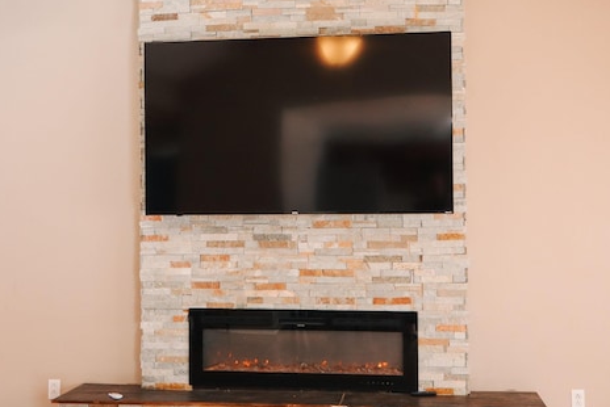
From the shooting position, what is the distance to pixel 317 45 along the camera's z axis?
413 cm

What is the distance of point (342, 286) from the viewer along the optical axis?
13.8ft

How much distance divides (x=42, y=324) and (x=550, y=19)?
3.16 metres

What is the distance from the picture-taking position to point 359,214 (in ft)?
13.7

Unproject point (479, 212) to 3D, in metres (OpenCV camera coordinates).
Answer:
(0.89, 0.04, 4.24)

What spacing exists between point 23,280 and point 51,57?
4.08 ft

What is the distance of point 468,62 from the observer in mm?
4248

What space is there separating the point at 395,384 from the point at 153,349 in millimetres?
1277

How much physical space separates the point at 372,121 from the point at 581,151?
1080 mm

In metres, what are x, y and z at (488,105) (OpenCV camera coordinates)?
(0.94, -0.50, 4.24)

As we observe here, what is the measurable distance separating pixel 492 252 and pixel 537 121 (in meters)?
0.71

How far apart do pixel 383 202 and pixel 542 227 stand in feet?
2.76

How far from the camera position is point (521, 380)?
421 cm

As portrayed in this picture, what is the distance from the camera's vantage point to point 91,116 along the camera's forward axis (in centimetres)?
449

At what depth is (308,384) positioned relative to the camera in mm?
4210

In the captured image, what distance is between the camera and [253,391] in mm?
4192

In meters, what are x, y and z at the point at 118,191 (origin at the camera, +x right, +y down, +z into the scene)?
(-1.01, -0.07, 4.47)

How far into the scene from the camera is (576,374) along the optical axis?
4176mm
